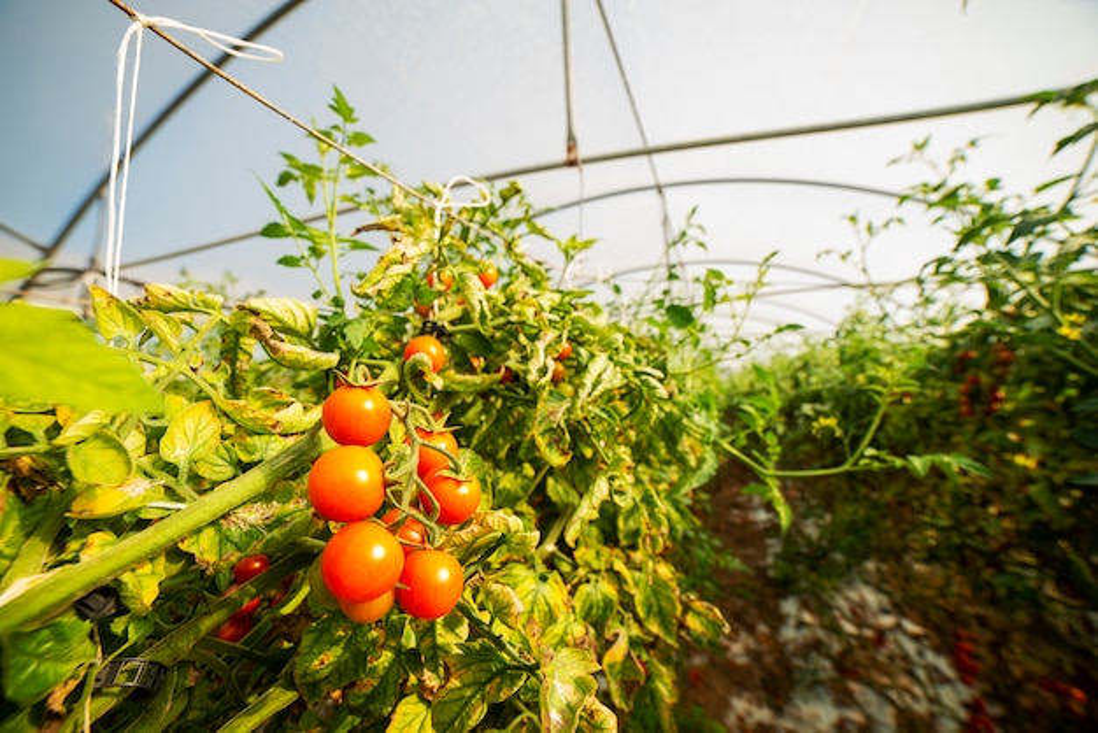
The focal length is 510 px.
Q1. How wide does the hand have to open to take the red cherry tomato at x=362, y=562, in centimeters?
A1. approx. 3.0 cm

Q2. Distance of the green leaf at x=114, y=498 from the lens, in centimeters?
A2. approx. 18.9 cm

